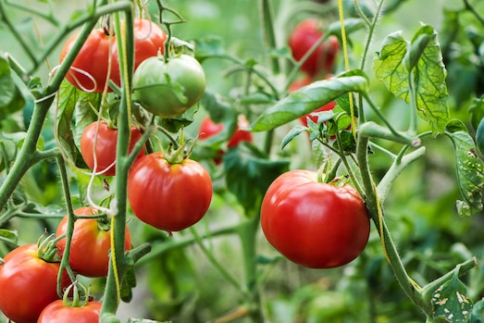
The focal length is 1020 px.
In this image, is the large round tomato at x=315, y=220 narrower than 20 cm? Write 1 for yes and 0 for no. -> 1
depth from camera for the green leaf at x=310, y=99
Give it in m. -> Its depth is about 0.776 m.
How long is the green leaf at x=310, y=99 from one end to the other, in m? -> About 0.095 m, I think.
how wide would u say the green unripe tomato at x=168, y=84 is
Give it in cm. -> 5.7 cm or so.
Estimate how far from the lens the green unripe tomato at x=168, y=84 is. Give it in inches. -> Its depth is about 30.9 in.
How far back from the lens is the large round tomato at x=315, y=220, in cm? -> It's roughly 86.1 cm from the lens.
